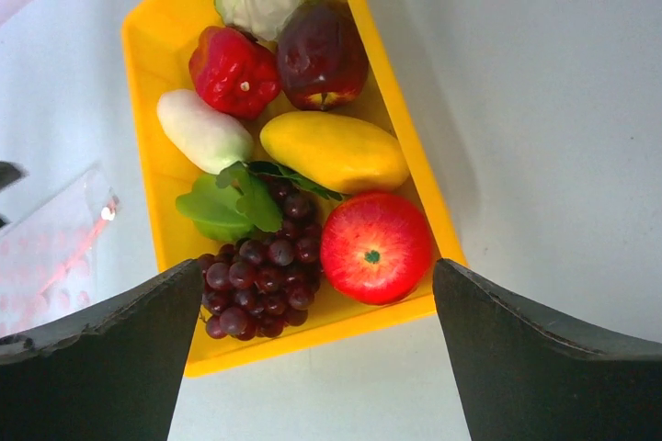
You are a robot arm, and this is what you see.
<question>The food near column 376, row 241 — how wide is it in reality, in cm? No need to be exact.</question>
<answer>7</answer>
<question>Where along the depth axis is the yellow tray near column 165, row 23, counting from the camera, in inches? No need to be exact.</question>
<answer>17</answer>
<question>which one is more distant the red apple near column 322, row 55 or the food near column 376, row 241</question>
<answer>red apple</answer>
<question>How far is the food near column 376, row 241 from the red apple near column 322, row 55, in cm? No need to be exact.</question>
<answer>14</answer>
